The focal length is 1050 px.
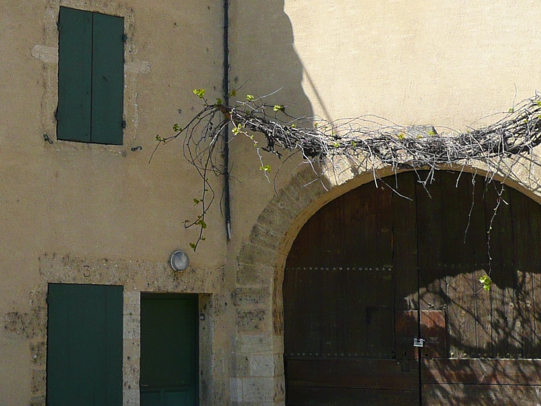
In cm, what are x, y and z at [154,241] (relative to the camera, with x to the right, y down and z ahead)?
(-113, 38, 1026)

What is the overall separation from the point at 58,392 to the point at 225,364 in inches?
74.1

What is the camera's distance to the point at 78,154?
978cm

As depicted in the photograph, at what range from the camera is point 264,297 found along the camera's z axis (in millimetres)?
10629

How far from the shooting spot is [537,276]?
9.90 meters

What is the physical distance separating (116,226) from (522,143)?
378 cm

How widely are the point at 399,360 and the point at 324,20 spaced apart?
339cm

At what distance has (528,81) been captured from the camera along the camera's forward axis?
31.8 ft

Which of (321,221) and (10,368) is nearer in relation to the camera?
(10,368)

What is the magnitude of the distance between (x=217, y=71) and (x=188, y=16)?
66 centimetres

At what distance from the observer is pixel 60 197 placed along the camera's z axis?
9587mm

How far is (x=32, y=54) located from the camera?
9514 mm

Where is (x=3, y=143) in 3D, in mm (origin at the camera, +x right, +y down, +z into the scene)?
(-2392, -531, 9245)

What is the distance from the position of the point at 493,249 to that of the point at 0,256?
14.9 ft

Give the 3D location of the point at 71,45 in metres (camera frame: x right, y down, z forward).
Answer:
(-1.89, -1.49, 9.80)

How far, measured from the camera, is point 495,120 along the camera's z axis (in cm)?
981

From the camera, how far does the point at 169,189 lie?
411 inches

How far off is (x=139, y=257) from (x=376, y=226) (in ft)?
7.75

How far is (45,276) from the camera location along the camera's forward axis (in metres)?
9.43
